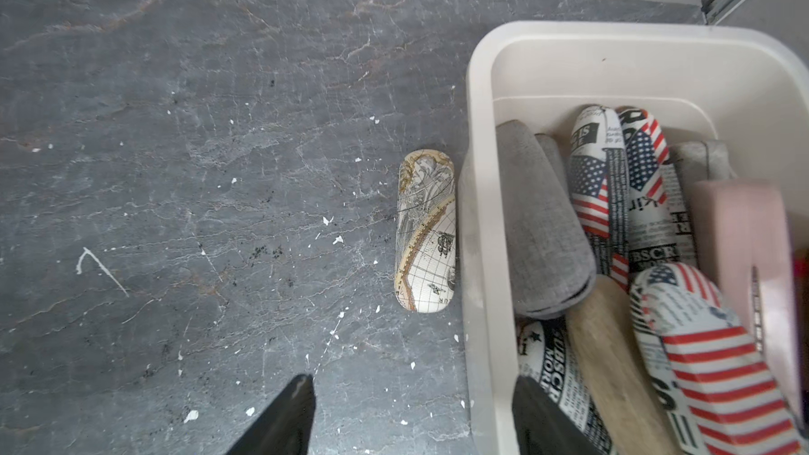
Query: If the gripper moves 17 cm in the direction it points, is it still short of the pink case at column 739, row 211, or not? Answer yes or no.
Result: No.
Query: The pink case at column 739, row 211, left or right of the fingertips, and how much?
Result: 17.8 cm right.
